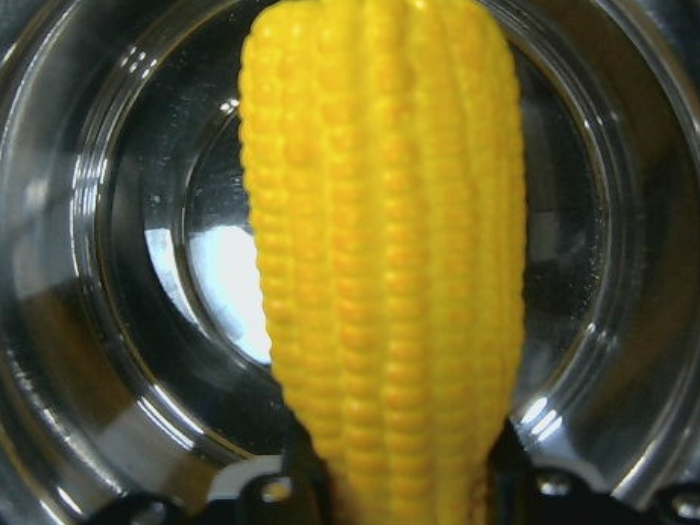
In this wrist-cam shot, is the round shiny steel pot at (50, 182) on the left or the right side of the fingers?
left
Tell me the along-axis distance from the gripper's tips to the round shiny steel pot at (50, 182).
0.082 m
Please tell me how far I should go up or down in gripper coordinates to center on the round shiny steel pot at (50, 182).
0.046 m up
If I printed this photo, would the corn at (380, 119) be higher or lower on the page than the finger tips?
higher
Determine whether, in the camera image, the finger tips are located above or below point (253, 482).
above
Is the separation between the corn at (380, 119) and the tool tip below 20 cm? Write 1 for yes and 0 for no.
1
